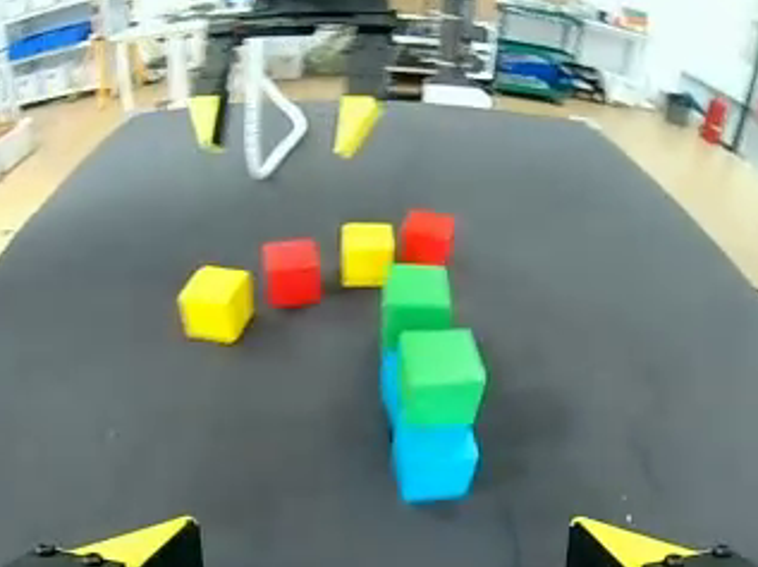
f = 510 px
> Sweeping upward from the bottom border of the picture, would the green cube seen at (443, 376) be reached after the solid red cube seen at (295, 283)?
no
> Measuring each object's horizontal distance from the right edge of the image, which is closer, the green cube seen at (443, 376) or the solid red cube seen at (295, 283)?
the green cube
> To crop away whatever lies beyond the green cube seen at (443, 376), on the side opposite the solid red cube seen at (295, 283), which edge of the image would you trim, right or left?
right
